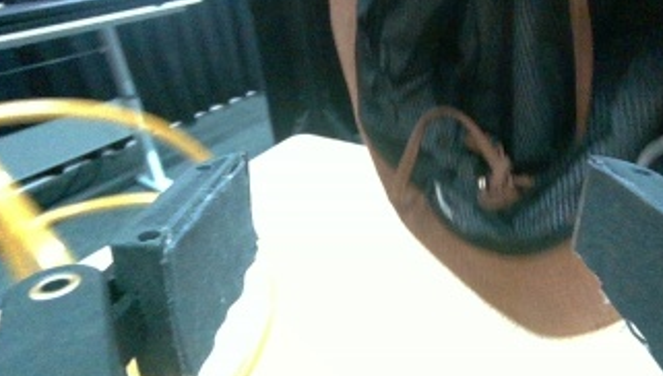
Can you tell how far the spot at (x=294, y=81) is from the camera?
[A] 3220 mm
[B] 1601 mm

[B]

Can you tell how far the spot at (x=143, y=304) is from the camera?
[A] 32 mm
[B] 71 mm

[B]

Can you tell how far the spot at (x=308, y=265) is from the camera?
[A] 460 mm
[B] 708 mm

[A]

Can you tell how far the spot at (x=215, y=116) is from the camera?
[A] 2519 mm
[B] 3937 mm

[A]

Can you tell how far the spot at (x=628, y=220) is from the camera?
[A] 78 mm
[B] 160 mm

[A]

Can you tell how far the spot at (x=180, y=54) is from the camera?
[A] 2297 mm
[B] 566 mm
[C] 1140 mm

[A]

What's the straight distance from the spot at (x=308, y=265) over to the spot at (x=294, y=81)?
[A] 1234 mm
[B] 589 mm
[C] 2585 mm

[A]

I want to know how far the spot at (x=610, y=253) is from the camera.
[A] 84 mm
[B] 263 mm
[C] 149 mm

[A]

